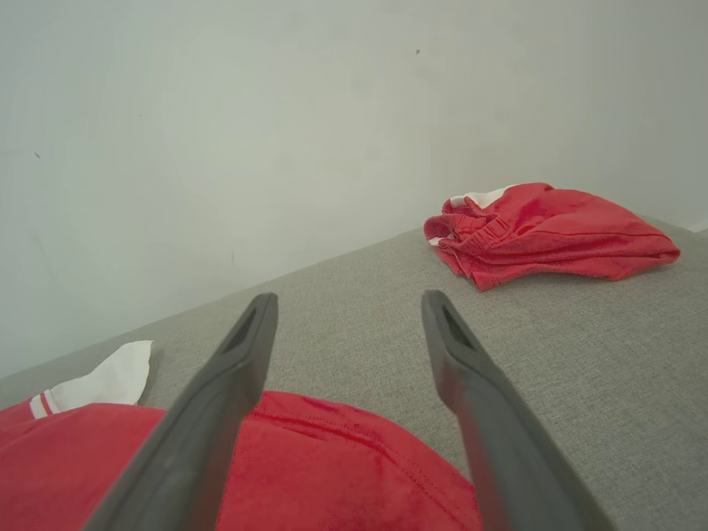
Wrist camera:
Query: For my depth test, please say which of the spot at 687,304 and the spot at 212,189 is the farther object.
Result: spot at 212,189
Query: For my depth test, please say which of the spot at 388,499 and the spot at 657,212 is the farther object.
Result: spot at 657,212
Query: For my depth test, please say which of the spot at 208,305 and the spot at 320,448 is the farther object.
Result: spot at 208,305
